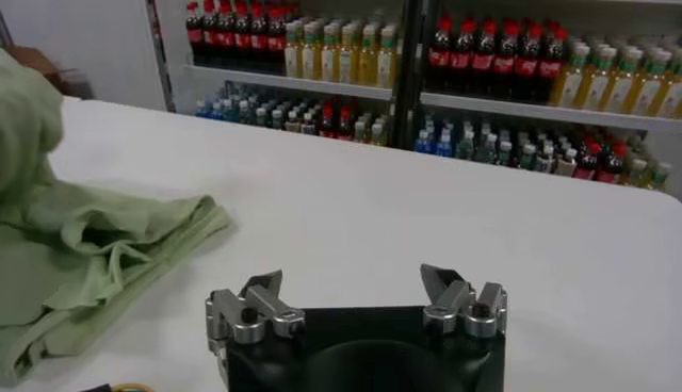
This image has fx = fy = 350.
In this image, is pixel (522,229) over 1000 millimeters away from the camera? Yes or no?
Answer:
no
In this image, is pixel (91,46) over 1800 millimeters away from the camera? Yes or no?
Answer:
yes
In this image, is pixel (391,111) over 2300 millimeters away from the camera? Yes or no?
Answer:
no
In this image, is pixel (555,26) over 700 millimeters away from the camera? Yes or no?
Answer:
yes
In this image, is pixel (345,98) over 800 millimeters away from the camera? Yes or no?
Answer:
yes
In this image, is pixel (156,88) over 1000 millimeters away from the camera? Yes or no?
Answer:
yes
